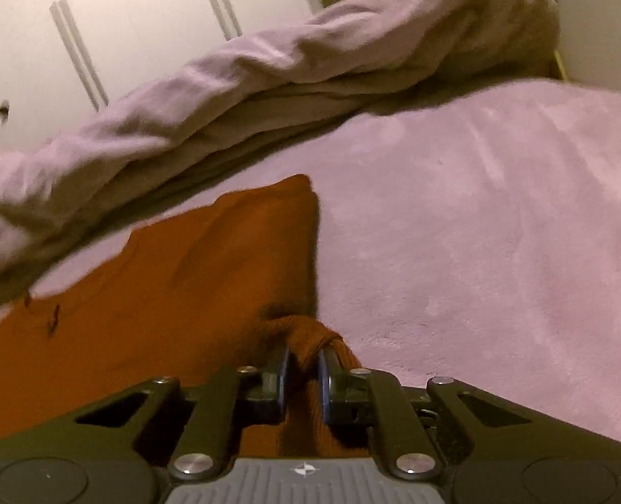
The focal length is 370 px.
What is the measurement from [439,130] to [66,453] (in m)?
0.351

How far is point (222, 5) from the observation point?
168.2cm

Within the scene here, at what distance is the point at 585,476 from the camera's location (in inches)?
1.64

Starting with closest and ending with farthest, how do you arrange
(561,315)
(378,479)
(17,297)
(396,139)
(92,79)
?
1. (378,479)
2. (561,315)
3. (396,139)
4. (17,297)
5. (92,79)

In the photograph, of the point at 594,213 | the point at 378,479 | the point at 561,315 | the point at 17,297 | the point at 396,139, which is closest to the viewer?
the point at 378,479

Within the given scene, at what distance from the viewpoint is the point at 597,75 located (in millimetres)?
1344

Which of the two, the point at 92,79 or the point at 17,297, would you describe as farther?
the point at 92,79

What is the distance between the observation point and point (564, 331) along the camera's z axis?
4.88 inches

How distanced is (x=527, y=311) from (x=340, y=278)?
0.101m

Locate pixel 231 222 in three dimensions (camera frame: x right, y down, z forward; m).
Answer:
(-0.051, -0.019, 0.240)

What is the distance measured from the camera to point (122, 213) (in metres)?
0.472

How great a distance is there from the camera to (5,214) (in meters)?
0.414

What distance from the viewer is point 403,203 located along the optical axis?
24.4 centimetres

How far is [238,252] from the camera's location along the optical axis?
0.708 feet

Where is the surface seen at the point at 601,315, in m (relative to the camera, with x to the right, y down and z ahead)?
(0.121, 0.025, 0.120)

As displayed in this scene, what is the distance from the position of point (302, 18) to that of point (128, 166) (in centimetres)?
183.9

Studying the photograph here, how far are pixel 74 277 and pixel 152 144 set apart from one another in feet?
0.602

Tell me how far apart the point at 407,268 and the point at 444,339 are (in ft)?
0.177

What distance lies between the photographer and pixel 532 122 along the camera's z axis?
0.905ft

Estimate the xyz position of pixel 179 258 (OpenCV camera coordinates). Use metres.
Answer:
(-0.094, 0.004, 0.259)

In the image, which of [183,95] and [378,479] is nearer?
[378,479]

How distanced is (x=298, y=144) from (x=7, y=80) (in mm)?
2250

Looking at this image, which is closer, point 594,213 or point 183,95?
point 594,213
